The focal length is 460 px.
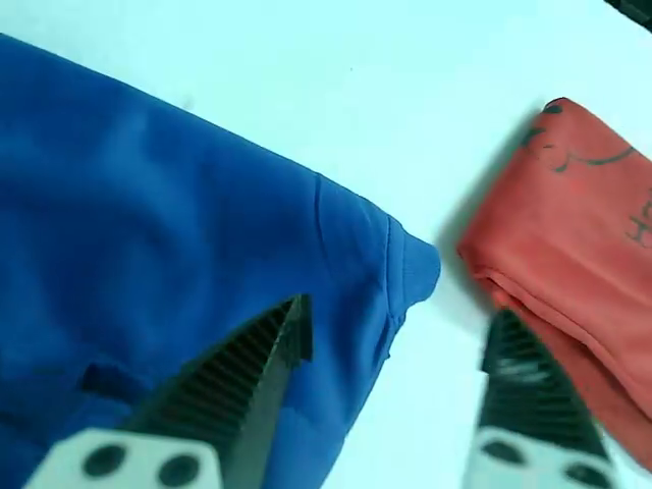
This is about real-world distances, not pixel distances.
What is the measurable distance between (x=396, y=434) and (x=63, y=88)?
208 mm

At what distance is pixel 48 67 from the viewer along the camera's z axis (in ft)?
0.638

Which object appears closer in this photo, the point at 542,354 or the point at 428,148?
the point at 542,354

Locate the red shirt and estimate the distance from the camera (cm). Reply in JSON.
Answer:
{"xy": [581, 254], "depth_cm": 23.6}

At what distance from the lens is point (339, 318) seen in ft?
0.675

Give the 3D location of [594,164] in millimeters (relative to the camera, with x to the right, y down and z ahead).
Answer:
(146, -46, 263)

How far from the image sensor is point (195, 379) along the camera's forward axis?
0.095 meters

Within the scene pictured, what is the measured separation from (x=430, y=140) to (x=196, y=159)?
0.427 feet

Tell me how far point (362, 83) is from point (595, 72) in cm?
16.9

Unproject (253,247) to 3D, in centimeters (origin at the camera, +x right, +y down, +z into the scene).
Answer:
(-3.6, 0.1, 19.7)

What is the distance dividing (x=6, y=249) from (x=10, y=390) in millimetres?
53

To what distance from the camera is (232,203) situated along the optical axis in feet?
0.652

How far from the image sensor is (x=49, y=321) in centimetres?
17.5

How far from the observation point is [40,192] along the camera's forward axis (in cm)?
18.0

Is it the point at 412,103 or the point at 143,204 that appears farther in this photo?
the point at 412,103

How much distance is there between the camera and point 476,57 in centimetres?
28.5

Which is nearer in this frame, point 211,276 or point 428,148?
point 211,276

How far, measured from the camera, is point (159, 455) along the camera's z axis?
71 millimetres
